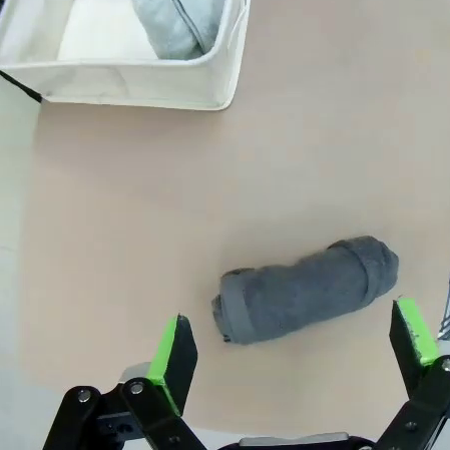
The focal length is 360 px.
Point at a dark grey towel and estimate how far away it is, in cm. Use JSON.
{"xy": [269, 302], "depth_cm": 36.4}
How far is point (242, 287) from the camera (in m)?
0.380
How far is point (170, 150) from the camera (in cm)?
44.4
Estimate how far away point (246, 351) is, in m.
0.441
